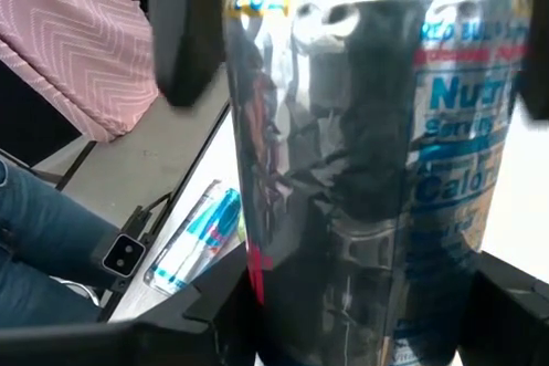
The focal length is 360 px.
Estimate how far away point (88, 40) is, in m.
1.974
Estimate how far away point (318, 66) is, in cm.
5.4
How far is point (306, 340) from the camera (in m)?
0.075
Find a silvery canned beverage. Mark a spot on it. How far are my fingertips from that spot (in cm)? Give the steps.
Where the fingertips would meet: at (349, 259), depth ~ 10.9 cm
Silvery canned beverage: at (372, 81), depth ~ 5.4 cm
Forward = object depth - fingertip depth = 5.4 - 10.9 = -5.5 cm
Right of the fingertips ~ -0.2 cm
Down from the fingertips ~ -3.6 cm
Distance = sqrt(forward**2 + right**2 + down**2) = sqrt((-5.5)**2 + (-0.2)**2 + (-3.6)**2) = 6.6 cm
